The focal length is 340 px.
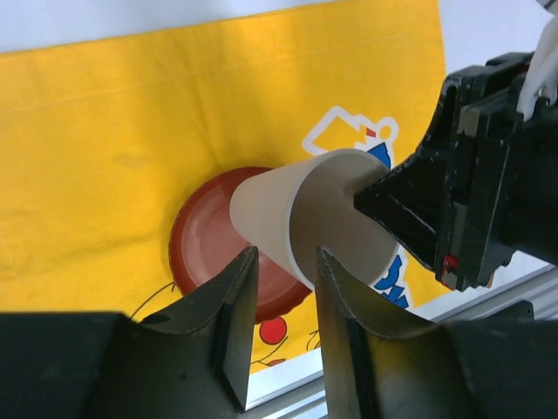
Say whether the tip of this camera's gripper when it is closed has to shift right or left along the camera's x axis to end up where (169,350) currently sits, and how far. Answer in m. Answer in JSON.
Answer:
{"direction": "left", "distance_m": 0.016}

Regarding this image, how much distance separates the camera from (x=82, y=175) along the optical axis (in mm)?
320

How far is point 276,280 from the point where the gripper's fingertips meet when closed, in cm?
25.1

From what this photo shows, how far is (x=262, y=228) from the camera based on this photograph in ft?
0.719

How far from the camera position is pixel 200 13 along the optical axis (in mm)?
324

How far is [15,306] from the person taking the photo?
32.4cm

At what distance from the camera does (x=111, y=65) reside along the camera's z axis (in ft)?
1.018

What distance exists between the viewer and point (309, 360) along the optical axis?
43.4 centimetres

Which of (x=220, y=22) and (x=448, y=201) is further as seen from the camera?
(x=220, y=22)

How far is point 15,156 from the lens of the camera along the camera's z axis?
30.3cm

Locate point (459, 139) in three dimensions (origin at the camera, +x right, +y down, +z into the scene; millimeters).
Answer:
(72, -29, 138)

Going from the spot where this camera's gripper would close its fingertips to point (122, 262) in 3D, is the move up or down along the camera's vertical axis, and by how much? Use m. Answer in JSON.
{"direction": "down", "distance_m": 0.034}

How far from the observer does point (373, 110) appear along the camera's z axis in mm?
393

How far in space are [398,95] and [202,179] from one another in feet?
0.805

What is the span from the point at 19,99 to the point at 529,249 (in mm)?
385

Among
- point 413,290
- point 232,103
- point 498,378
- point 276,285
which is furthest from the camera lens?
point 413,290

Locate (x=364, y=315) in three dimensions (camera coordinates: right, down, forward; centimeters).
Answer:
(1.8, 2.4, 7.6)

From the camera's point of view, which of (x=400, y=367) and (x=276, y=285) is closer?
(x=400, y=367)

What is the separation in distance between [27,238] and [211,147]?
0.633ft

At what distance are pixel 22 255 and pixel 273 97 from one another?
0.947 feet

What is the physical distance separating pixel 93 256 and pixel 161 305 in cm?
8.6

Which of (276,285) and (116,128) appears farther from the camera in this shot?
(276,285)

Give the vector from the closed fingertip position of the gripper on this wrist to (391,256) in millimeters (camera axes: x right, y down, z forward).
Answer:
(67, 10, 66)

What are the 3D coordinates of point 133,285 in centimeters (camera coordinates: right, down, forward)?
(-15.5, 7.8, 35.2)

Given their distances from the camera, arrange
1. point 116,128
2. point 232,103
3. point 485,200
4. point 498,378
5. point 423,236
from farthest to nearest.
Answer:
point 232,103 → point 116,128 → point 423,236 → point 485,200 → point 498,378

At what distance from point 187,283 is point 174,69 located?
0.706ft

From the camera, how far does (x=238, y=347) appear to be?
8.6cm
